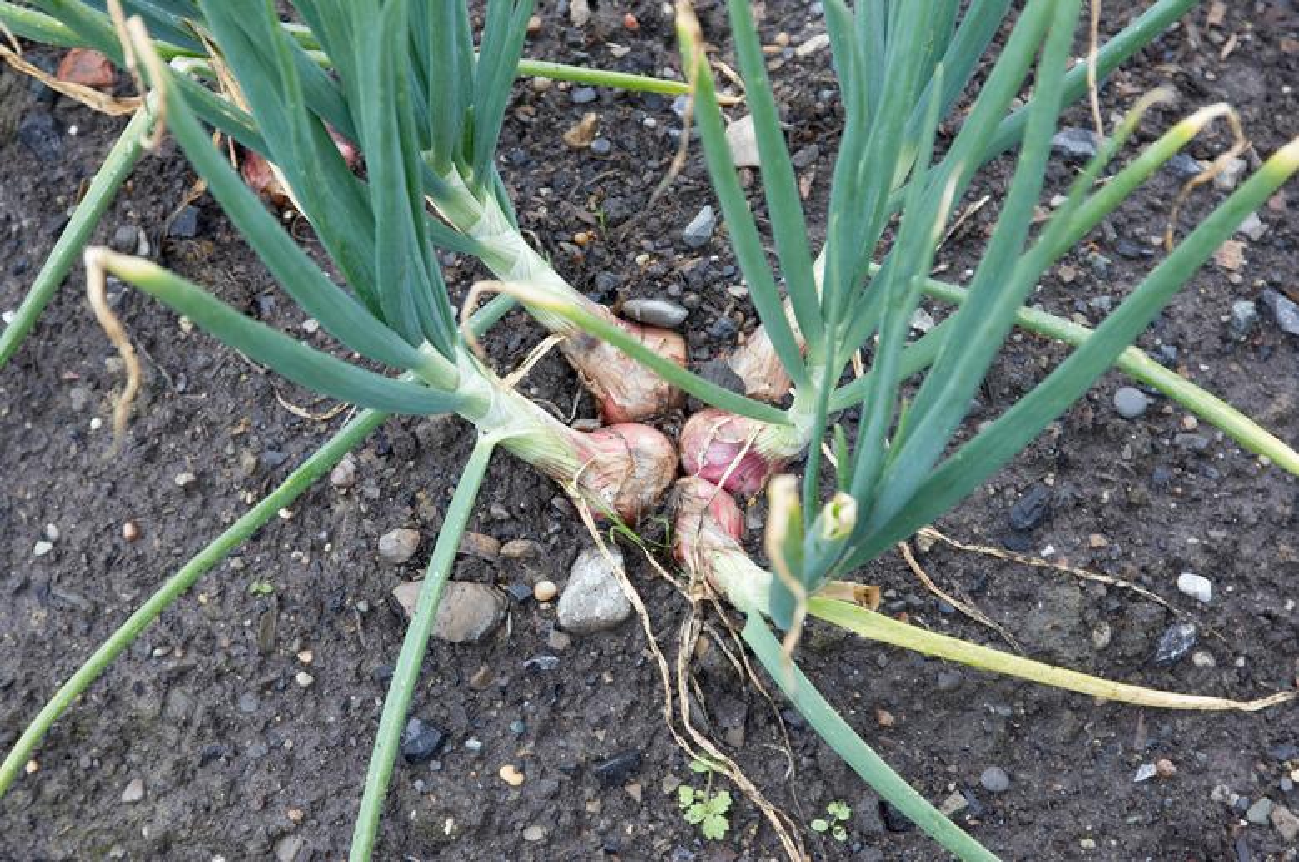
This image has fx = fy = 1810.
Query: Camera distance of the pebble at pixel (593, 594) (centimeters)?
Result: Measured from the camera, the pebble at pixel (593, 594) is 52.9 cm away.
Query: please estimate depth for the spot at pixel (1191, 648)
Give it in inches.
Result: The spot at pixel (1191, 648) lies at roughly 20.8 in from the camera.
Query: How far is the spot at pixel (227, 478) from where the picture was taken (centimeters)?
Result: Along the camera's viewing axis, the spot at pixel (227, 478) is 56.1 cm out.
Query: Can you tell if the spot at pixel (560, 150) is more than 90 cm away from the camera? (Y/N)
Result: N
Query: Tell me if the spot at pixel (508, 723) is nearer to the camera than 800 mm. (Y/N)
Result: Y
